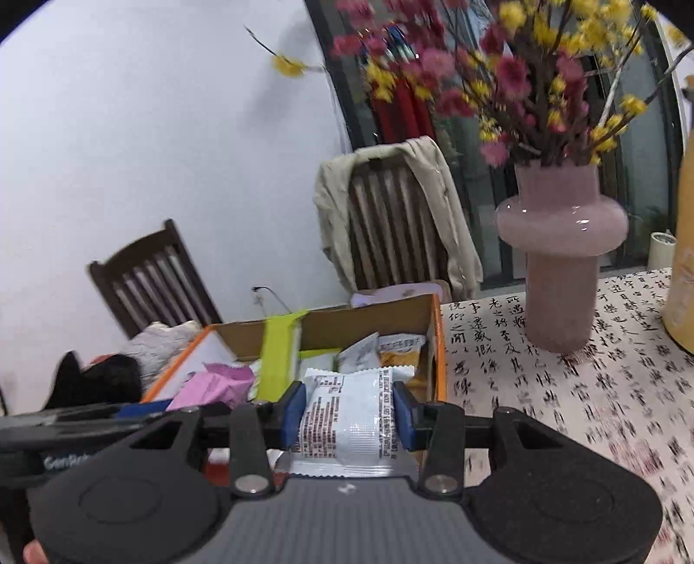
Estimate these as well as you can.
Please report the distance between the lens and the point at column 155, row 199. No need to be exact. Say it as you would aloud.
Ninety-five centimetres
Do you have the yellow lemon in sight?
No
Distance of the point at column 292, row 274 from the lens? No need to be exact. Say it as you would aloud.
One hundred seventy-nine centimetres
